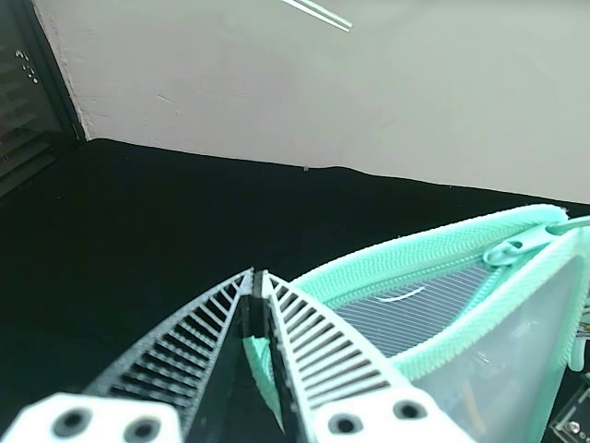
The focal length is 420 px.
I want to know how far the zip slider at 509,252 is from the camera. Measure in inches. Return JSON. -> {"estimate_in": 7.9}
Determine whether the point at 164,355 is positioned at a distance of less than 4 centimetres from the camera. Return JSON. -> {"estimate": false}
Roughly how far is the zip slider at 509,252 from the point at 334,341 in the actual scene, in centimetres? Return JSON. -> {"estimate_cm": 14.0}
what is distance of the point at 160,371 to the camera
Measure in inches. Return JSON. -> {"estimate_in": 3.6}
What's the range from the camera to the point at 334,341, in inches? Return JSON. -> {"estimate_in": 3.9}
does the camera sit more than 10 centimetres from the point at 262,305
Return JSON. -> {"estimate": true}
